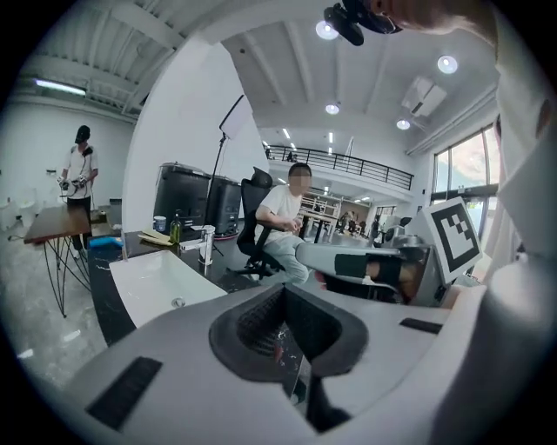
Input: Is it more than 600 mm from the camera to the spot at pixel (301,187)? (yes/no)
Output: yes
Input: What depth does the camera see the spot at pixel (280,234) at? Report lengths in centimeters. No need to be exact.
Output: 110 cm
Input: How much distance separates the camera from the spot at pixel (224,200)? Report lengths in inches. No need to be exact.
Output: 79 in
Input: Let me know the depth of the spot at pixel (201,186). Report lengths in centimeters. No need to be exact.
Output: 143 cm
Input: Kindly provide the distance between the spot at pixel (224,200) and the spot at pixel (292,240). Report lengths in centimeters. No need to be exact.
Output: 144 cm
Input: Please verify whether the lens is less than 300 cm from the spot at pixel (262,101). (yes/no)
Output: no
